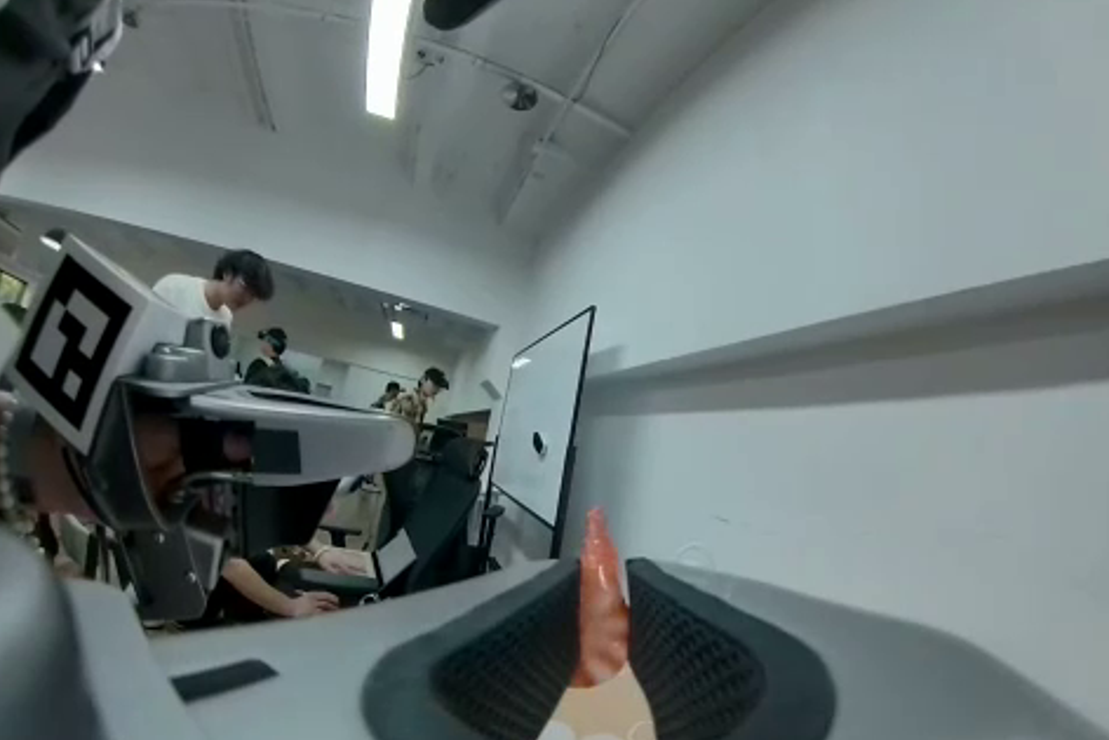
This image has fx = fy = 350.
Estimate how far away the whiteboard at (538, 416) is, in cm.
169.7
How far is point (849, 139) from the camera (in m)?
0.67
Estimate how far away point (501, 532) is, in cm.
283.6
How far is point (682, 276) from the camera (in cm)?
117.9
